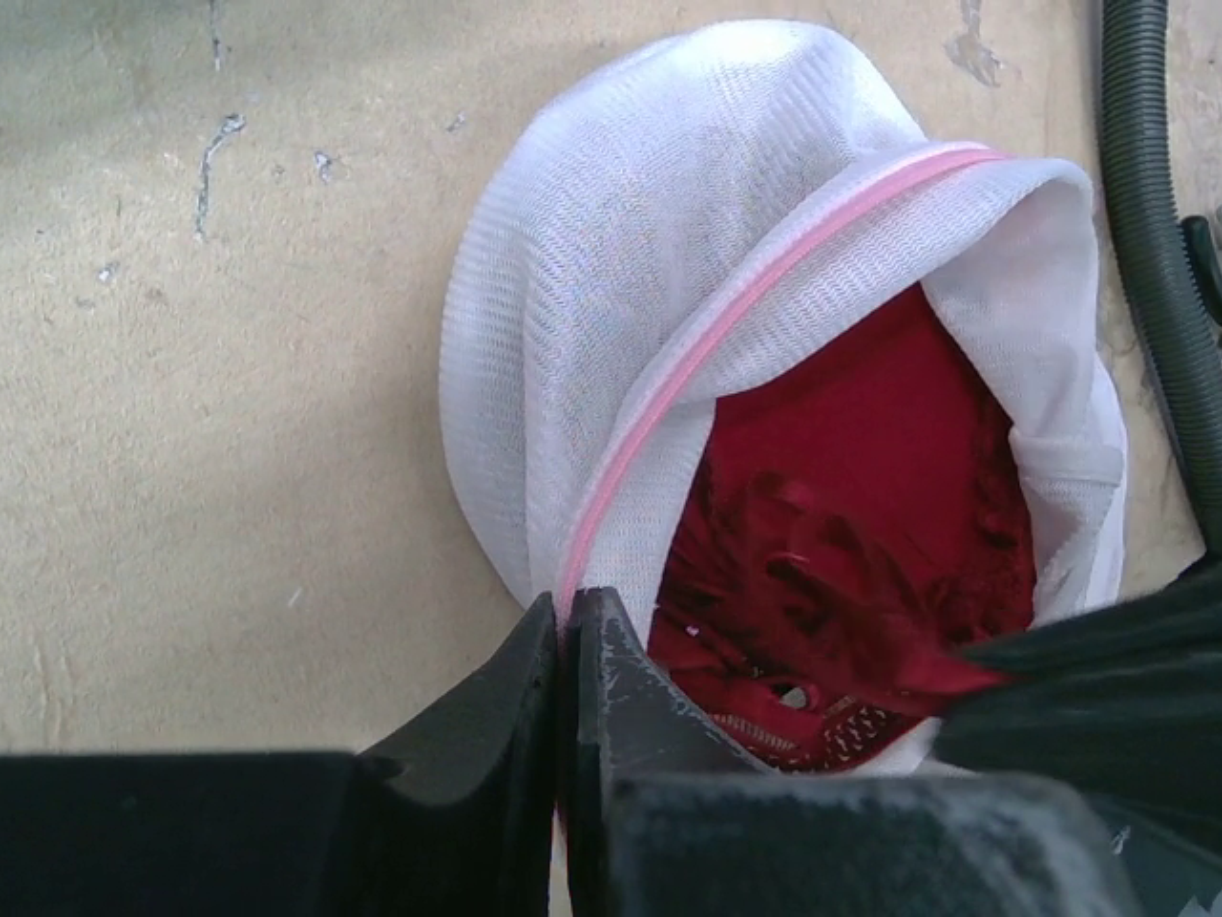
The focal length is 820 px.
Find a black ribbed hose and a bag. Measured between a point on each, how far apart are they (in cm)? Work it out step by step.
Black ribbed hose: at (1159, 281), depth ≈ 36.1 cm
Bag: at (726, 199), depth ≈ 16.6 cm
Offset across the image ≈ 21.9 cm
Depth offset = 36.1 - 16.6 = 19.5 cm
Distance = sqrt(offset across the image^2 + depth offset^2) = sqrt(21.9^2 + 19.5^2) = 29.3 cm
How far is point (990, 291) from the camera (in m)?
0.200
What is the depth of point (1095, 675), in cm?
11.2
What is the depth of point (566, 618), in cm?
13.1
